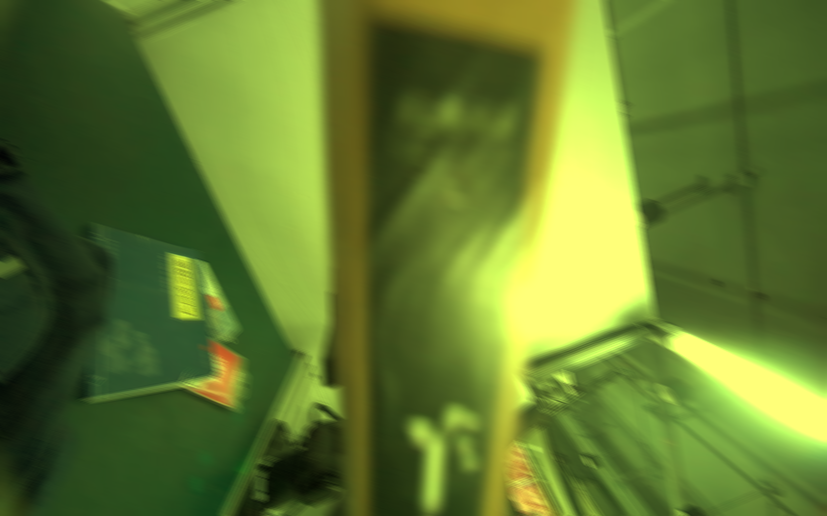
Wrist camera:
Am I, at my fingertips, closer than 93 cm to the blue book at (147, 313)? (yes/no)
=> yes
